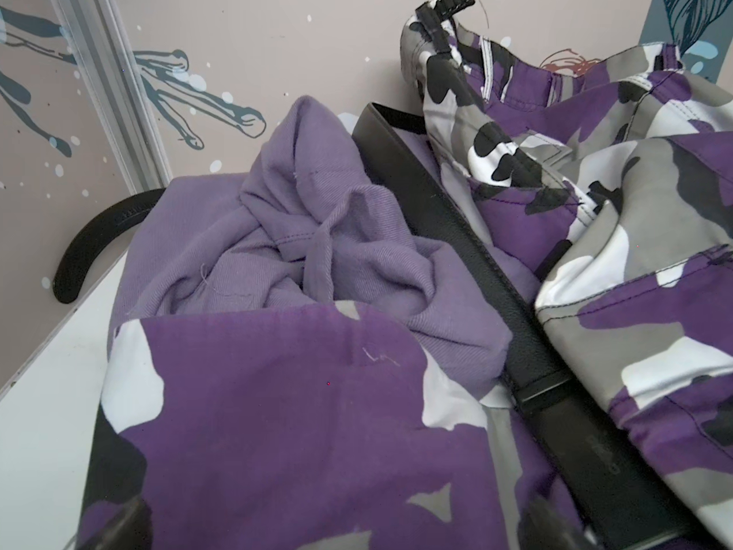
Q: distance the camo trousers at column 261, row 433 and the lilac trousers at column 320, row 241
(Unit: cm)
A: 12cm or so.
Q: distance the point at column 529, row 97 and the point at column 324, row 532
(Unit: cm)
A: 42cm or so.
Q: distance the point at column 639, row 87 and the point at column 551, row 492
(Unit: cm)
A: 28cm or so.
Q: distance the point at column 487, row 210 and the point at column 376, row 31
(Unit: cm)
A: 26cm or so.
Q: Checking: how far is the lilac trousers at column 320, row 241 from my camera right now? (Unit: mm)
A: 228mm, roughly.
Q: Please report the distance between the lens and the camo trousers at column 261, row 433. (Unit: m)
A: About 0.12m.
